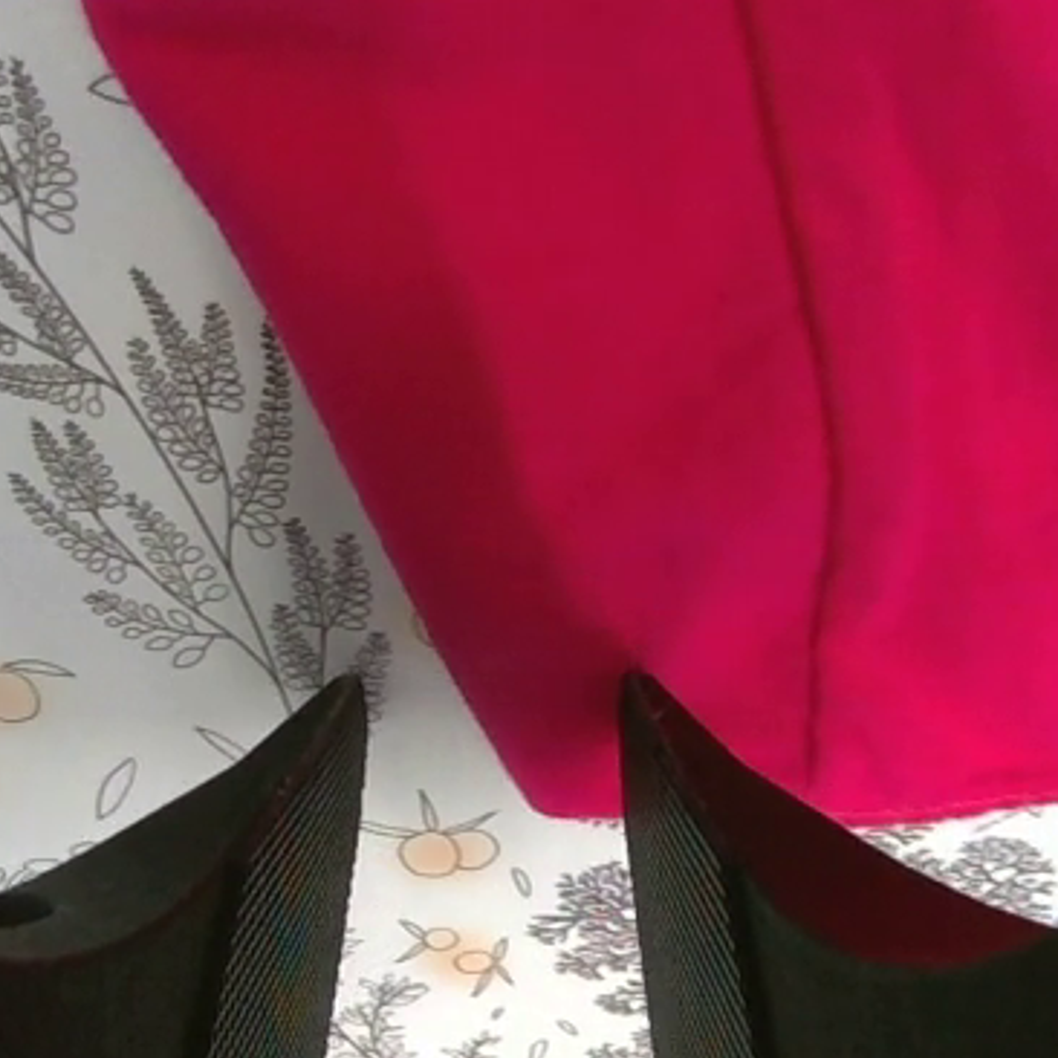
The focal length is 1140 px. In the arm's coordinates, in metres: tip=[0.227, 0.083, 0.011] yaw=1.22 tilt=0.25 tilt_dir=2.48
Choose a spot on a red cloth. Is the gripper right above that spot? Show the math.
Red cloth: at (839, 276)
Spot straight below the gripper: (487, 693)
Error right in the image ~ 0.036 m
Error up in the image ~ 0.058 m
Image right, in the arm's axes = (cos(yaw), sin(yaw)) = (cos(1.22), sin(1.22)) = (0.344, 0.939)
Image up, in the arm's axes = (-sin(yaw), cos(yaw)) = (-0.939, 0.344)
Move = error right * image right + error up * image up = 0.036 * (0.344, 0.939) + 0.058 * (-0.939, 0.344) = (-0.042, 0.054) m
Target = tip + move = (0.227, 0.083) + (-0.042, 0.054) = (0.185, 0.137) m
Distance to move = sqrt((-0.042)**2 + 0.054**2) = 0.068 m
Lined up (within 0.02 m)? 0.068 >= 0.02, so no
